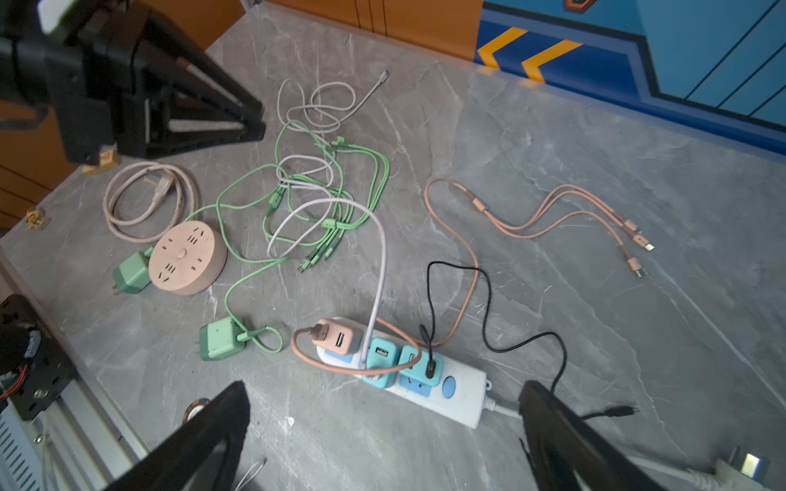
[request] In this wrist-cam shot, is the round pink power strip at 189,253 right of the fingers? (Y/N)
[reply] N.
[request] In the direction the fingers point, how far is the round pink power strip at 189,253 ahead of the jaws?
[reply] 280 millimetres.
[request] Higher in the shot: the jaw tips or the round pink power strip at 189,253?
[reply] The round pink power strip at 189,253.
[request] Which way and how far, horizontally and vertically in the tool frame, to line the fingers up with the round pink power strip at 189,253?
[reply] Left by 281 millimetres / down by 104 millimetres.
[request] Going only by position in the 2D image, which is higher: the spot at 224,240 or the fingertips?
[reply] The spot at 224,240.
